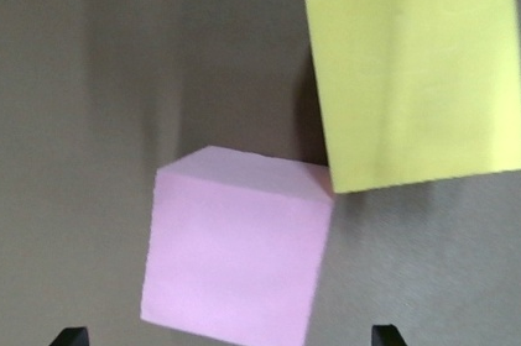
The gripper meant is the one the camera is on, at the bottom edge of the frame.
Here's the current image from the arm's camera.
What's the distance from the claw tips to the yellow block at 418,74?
Distance is 105mm.
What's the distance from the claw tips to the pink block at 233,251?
Distance is 29mm.
